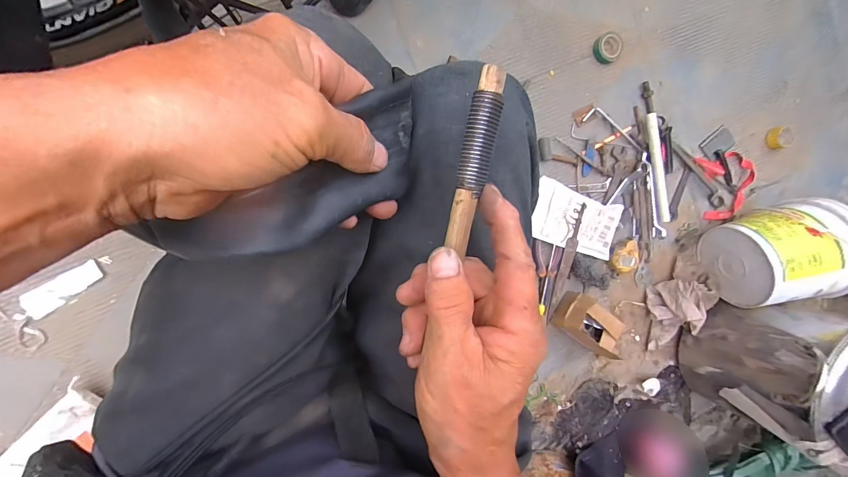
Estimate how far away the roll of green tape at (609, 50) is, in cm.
71.8
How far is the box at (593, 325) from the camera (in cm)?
76.0
